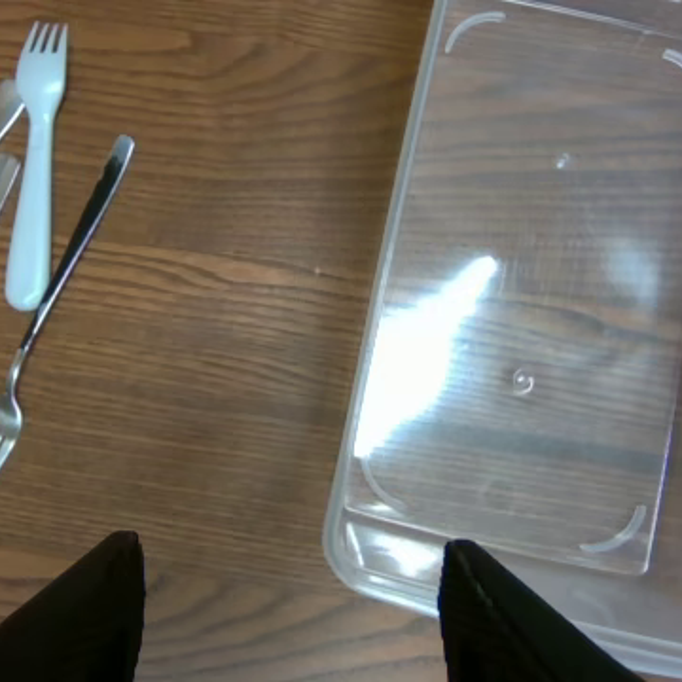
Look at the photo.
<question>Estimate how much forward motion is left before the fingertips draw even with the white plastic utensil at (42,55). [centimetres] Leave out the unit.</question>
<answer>28.6</answer>
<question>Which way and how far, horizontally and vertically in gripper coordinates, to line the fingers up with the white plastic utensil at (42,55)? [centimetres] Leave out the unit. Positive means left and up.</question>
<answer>(13.4, 6.6)</answer>
